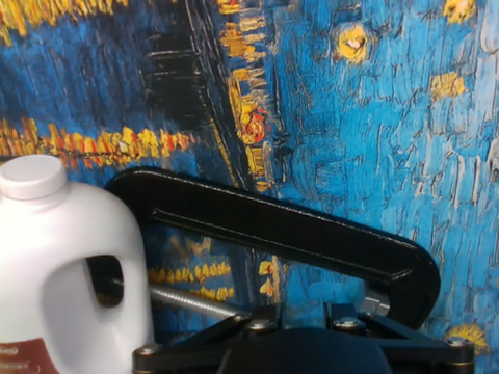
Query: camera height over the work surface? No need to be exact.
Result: roughly 324 mm
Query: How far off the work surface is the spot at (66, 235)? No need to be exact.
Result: roughly 81 mm
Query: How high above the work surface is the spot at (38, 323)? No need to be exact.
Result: roughly 103 mm
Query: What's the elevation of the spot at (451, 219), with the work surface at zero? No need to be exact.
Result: roughly 0 mm
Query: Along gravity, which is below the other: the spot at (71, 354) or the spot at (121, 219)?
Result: the spot at (121, 219)
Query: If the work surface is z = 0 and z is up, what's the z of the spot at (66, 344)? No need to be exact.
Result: roughly 90 mm
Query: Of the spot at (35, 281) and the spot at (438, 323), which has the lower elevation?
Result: the spot at (438, 323)
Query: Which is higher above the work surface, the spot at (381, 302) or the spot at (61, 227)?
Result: the spot at (61, 227)
